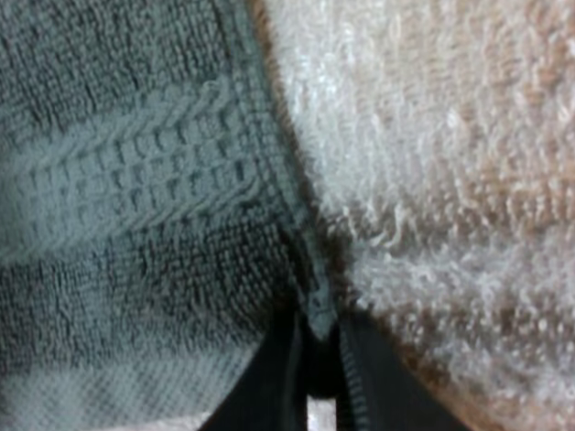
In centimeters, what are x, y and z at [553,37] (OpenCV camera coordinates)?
(4.1, -2.7, 8.6)

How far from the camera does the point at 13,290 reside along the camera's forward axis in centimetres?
14.8

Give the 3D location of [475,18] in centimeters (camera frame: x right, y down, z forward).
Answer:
(3.0, -3.1, 9.0)

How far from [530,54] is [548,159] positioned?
17 mm

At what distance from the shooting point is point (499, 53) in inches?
3.54

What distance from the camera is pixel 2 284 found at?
0.485 ft

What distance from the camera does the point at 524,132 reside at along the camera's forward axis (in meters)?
0.09

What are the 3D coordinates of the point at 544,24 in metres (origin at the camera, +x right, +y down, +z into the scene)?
(0.039, -0.029, 0.086)

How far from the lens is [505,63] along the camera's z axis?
0.295 feet

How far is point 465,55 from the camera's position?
92mm

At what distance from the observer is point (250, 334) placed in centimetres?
12.7

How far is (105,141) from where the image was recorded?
0.13m

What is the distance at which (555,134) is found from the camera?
3.52 inches
